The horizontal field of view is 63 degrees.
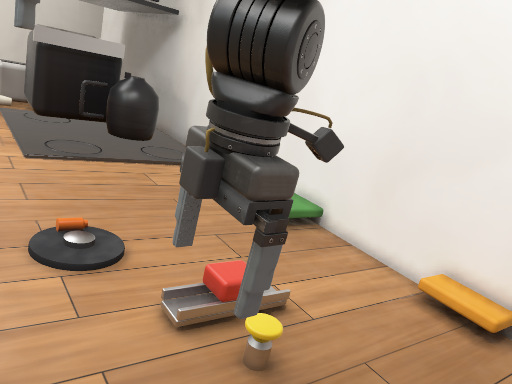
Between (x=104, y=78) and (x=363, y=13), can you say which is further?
(x=104, y=78)

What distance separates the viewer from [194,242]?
3.109ft

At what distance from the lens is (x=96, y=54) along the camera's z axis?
6.003 feet

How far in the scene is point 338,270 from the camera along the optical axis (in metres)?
0.971

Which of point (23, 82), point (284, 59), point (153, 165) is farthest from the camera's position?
point (23, 82)

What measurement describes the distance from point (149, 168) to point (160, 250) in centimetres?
62.9

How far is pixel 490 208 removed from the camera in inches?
34.07

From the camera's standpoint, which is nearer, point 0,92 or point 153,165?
point 153,165

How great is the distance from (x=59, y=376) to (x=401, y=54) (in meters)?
0.976

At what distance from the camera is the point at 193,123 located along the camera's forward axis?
188.2 centimetres

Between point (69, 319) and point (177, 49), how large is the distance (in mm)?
1659

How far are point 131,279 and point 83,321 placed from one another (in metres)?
0.142

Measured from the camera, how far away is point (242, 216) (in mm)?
322

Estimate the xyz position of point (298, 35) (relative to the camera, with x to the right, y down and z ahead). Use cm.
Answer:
(2.9, -10.8, 28.9)

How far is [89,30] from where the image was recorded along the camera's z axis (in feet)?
10.691

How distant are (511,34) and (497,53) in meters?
0.041

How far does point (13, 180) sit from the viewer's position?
1070 millimetres

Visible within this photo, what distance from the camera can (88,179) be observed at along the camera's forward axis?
3.939ft

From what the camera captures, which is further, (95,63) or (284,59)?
(95,63)

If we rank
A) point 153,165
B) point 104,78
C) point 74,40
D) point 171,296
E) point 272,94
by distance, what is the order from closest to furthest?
point 272,94
point 171,296
point 153,165
point 74,40
point 104,78

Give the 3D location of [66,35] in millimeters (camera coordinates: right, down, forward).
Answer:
(-775, -640, 1714)

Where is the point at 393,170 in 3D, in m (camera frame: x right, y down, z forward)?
(0.345, -0.054, 1.051)

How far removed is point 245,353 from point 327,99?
0.843m
